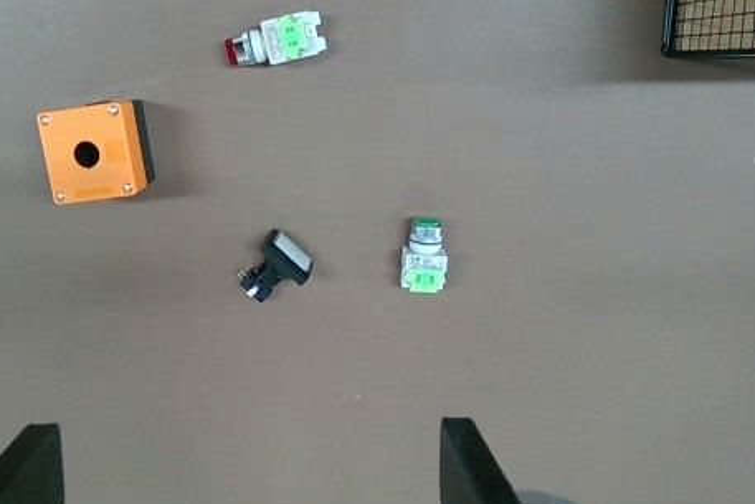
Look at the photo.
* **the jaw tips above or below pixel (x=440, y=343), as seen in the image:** Below.
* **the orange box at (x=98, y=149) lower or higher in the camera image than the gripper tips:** Higher.
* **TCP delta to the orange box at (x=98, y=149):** Left by 15.2 cm, up by 6.4 cm, forward by 36.6 cm.
